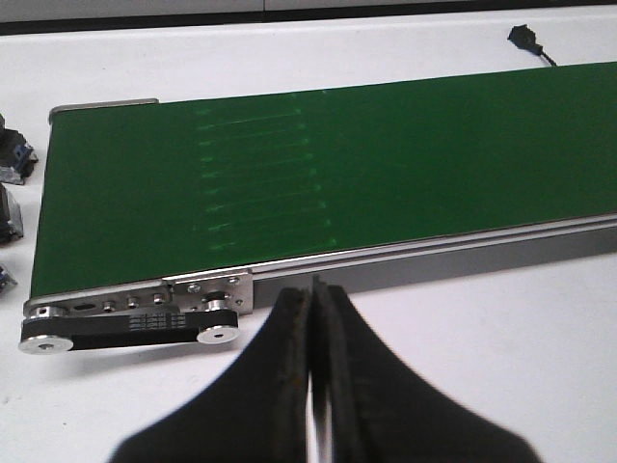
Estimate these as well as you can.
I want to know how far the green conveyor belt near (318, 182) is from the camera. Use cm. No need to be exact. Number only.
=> 34
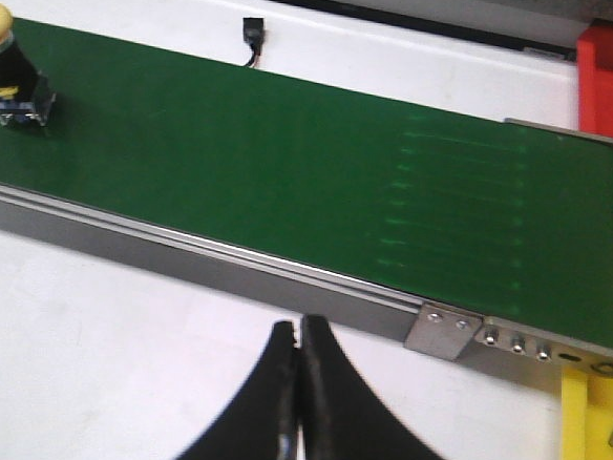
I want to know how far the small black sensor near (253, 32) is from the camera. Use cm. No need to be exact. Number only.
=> 49
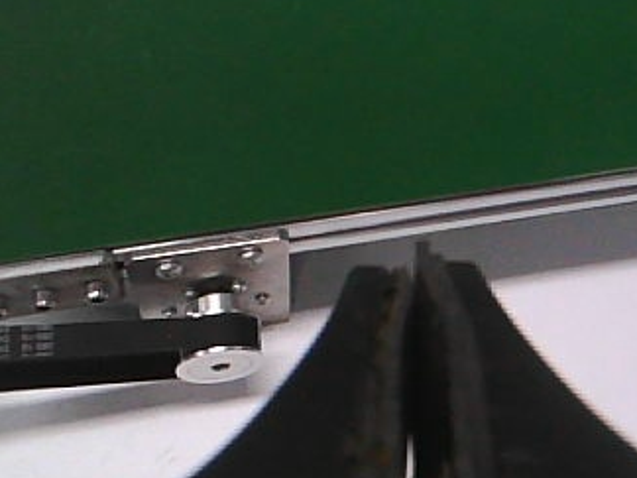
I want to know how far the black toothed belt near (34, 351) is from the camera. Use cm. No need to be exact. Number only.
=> 30
